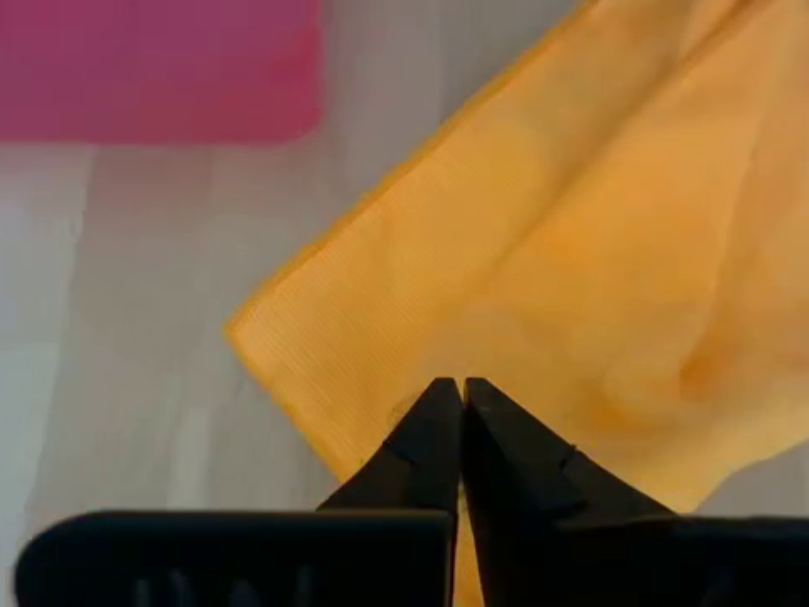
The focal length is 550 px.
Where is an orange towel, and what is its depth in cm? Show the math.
Location: (651, 247)
Endpoints: (479, 97), (779, 450)
Size in pixels = √((779 − 479)² + (450 − 97)²) = 463 px
Physical size ≈ 18.0 cm
Depth = focal length × physical size ÷ size in pixels = 550 × 18.0 ÷ 463 = 21.4 cm
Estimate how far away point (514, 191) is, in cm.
21.9
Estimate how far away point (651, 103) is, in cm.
22.0
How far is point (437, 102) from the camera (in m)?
0.233
